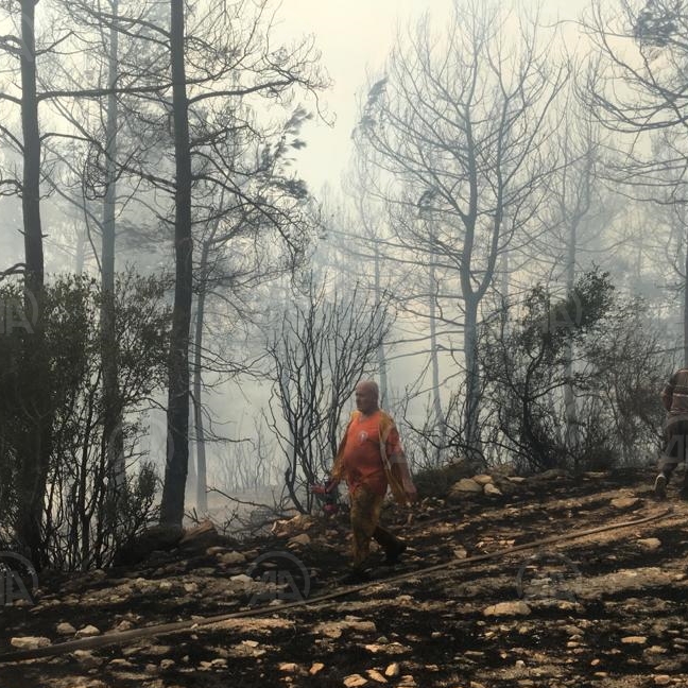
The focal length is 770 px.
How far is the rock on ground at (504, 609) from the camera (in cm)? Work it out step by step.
Edges: (483, 610), (531, 609)
Actual size ≈ 32.3 cm
Size in pixels = sqrt((531 - 483)^2 + (610 - 609)^2) = 48 px
Distance = focal length * actual size / size in pixels = 770 * 32.3 / 48 = 518.1 cm
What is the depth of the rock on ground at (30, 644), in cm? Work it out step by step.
Edges: (9, 643), (51, 642)
Actual size ≈ 27.1 cm
Size in pixels = sqrt((51 - 9)^2 + (643 - 642)^2) = 42 px
Distance = focal length * actual size / size in pixels = 770 * 27.1 / 42 = 496.8 cm
